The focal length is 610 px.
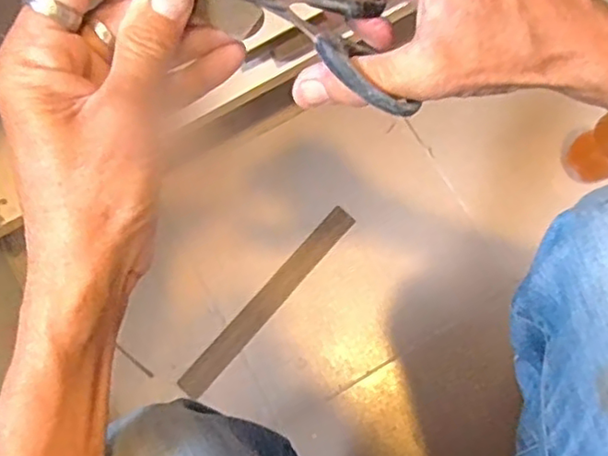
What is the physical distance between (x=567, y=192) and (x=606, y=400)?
444 mm

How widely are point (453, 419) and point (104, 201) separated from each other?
532mm

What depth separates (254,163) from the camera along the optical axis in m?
0.69

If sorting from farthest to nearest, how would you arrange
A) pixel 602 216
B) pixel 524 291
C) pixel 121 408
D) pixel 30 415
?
pixel 121 408
pixel 524 291
pixel 602 216
pixel 30 415

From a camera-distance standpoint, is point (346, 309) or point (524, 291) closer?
point (524, 291)

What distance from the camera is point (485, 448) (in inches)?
25.26

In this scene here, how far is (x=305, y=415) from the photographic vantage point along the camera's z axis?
652 millimetres

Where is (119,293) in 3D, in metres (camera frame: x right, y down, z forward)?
(-0.073, 0.026, 0.243)

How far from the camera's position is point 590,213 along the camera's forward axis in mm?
301

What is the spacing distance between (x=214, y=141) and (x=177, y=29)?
0.44 metres

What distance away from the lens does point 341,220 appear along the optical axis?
69.9cm

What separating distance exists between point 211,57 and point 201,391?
471mm

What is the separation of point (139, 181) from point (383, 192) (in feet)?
1.65

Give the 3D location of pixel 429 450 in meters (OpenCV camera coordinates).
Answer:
(0.131, 0.232, 0.642)

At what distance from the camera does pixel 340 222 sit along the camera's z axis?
69.9 cm

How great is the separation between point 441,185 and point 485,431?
27.4cm

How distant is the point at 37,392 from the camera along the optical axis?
8.81 inches

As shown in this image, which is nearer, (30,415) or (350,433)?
(30,415)

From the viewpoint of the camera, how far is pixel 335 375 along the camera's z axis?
659 millimetres

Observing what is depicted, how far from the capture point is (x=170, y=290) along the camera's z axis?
67.4 cm

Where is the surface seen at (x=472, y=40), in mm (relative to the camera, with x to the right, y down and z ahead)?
(68, -76, 250)

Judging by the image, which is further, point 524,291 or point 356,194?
point 356,194

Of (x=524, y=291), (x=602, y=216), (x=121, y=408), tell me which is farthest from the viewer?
(x=121, y=408)
